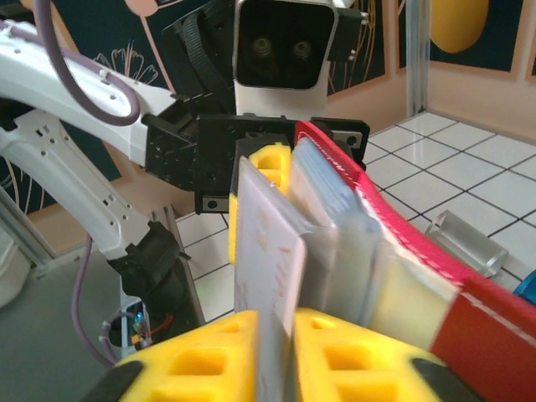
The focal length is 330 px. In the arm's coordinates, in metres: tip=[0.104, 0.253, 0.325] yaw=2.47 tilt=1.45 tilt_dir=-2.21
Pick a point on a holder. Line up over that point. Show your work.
Holder: at (402, 243)
Where the gripper would land: (275, 326)
Gap right in the picture ≈ 0.034 m
Gap up in the picture ≈ -0.004 m
Picture right, in the arm's axes = (cos(yaw), sin(yaw)) = (cos(2.47), sin(2.47)) = (-0.783, 0.622)
Picture up, in the arm's axes = (-sin(yaw), cos(yaw)) = (-0.622, -0.783)
Move = gap right × picture right + gap up × picture up = 0.034 × (-0.783, 0.622) + (-0.004) × (-0.622, -0.783) = (-0.024, 0.024) m
New position = tip + move = (0.104, 0.253) + (-0.024, 0.024) = (0.080, 0.277) m
Distance to move = √((-0.024)² + 0.024²) = 0.034 m
Already lined up (within 0.02 m)? 0.034 ≥ 0.02, so no
